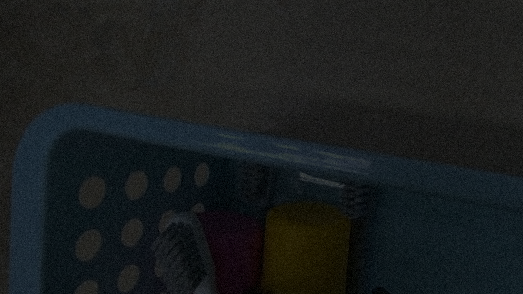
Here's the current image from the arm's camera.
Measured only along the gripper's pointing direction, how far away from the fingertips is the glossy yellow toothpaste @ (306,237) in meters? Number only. 0.007
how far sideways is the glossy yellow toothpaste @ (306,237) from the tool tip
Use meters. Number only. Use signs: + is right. -0.003
